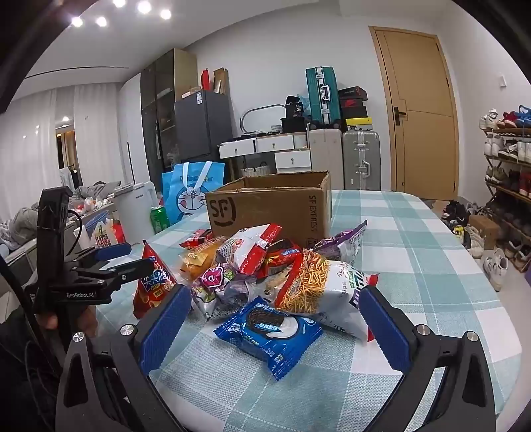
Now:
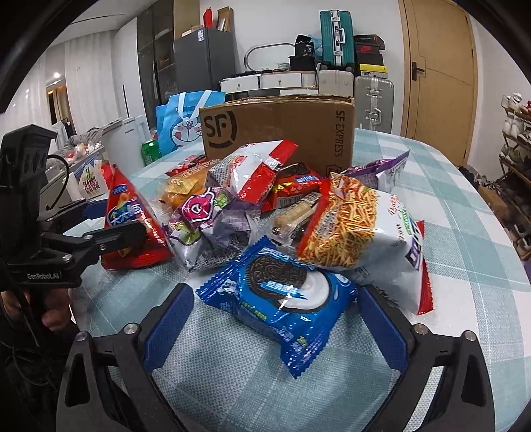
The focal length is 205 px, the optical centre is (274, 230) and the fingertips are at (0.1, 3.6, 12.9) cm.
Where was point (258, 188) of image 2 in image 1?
[253, 263]
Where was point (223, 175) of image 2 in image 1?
[228, 254]
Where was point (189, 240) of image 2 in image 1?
[208, 299]
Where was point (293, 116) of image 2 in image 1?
[277, 202]
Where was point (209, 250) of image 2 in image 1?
[221, 306]
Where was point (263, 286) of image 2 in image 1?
[257, 326]
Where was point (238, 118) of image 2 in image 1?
[236, 204]
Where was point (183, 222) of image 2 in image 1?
[202, 287]
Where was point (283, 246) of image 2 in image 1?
[271, 302]
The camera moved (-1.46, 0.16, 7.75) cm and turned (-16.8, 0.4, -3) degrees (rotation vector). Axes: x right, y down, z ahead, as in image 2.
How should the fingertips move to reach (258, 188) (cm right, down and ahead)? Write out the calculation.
Match in image 1: (253, 263)
Lens distortion: too large to triangulate
Depth ≈ 16.4 cm
Right of the camera = (x - centre x) · depth / focal length = (258 - 274) · 16.4 / 205 = -1.3 cm
Down from the camera = (y - centre y) · depth / focal length = (188 - 230) · 16.4 / 205 = -3.4 cm
From the fingertips = (right, down, depth) - fingertips = (-1.3, -3.4, 16.4) - (0.1, 3.6, 12.9) = (-1.4, -7.0, 3.5) cm
Between the fingers? no
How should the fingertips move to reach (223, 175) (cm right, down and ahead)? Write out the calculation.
Match in image 1: (228, 254)
Lens distortion: too large to triangulate
Depth ≈ 17.4 cm
Right of the camera ≈ -4.6 cm
Down from the camera ≈ -4.9 cm
From the fingertips = (right, down, depth) - fingertips = (-4.6, -4.9, 17.4) - (0.1, 3.6, 12.9) = (-4.7, -8.5, 4.5) cm
Between the fingers? no
